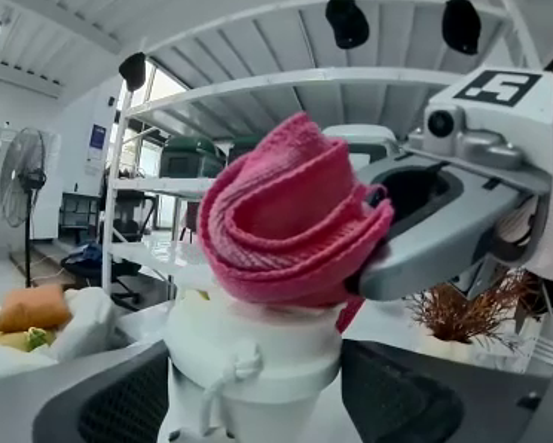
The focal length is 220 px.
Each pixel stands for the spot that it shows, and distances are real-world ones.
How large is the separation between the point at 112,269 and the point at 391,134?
1.858 metres

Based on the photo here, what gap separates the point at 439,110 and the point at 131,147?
17.761 feet

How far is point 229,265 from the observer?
0.066 m

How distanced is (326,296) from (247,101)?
3.625 feet

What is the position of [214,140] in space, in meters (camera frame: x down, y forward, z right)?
(-0.601, 1.566, -0.442)

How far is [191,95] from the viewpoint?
0.913 meters

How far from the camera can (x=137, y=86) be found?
41.48 inches

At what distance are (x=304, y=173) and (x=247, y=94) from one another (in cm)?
103.0

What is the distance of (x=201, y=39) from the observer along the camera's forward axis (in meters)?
1.030

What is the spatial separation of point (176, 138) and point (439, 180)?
3.834 ft

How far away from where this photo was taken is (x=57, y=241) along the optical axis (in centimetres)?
262.9

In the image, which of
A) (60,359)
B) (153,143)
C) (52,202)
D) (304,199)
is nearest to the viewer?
(304,199)

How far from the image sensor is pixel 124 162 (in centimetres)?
400.8

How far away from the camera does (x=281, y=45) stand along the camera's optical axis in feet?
3.567

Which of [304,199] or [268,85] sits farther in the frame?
[268,85]

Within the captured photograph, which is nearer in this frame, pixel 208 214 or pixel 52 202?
pixel 208 214

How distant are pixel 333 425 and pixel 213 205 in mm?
305

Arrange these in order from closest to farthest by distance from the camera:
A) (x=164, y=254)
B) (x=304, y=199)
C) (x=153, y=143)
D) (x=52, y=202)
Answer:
1. (x=304, y=199)
2. (x=164, y=254)
3. (x=52, y=202)
4. (x=153, y=143)

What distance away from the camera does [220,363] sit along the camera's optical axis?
6.6cm

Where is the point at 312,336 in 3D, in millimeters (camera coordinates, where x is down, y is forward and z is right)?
(41, 75, 14)

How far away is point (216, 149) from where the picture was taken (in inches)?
42.31

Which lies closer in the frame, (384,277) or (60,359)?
(384,277)

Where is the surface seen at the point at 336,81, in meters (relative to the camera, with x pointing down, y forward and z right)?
(-0.500, 0.732, 0.220)
